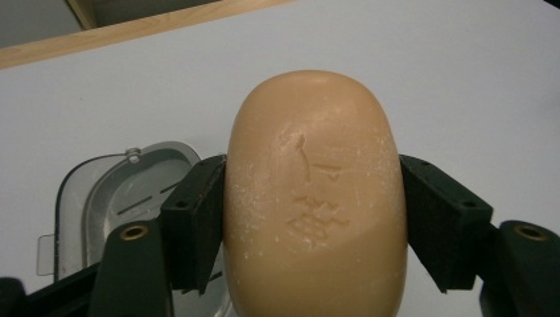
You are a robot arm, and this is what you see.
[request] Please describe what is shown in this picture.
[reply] A dark gripper holds a tan, rounded bar that looks like soap above a pale surface, with a grey dish in a clear case lying behind it to the left.
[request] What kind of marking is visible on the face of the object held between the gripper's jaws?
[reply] It bears character-like markings pressed into its surface.
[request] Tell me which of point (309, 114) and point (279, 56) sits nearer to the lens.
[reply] Point (309, 114)
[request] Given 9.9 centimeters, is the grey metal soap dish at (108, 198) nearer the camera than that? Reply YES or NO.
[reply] NO
